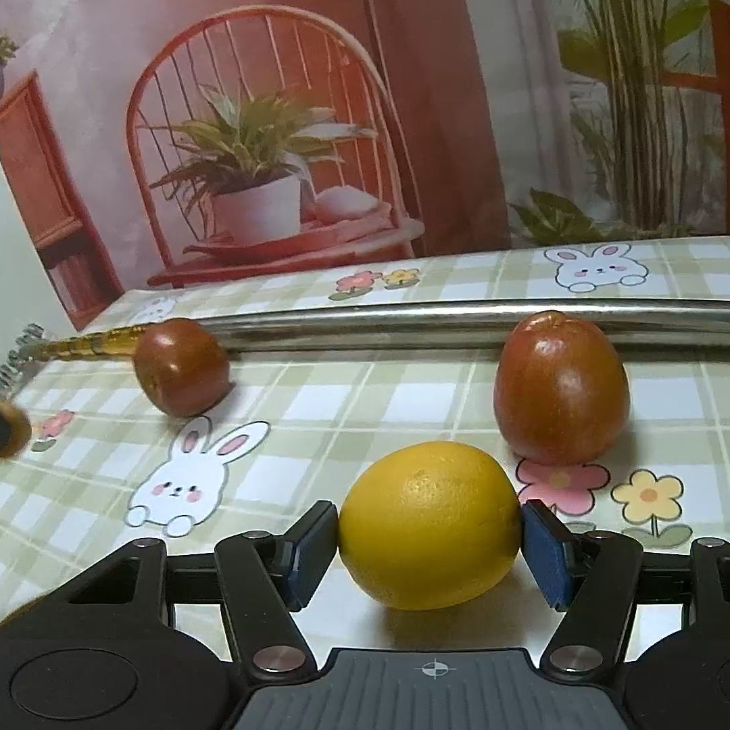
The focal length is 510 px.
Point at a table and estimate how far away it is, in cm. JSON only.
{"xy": [700, 416], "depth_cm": 25.1}
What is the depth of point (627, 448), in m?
0.248
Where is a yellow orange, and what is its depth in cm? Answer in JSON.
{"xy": [430, 525], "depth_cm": 12.6}
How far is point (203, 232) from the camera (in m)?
0.772
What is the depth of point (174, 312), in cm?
55.5
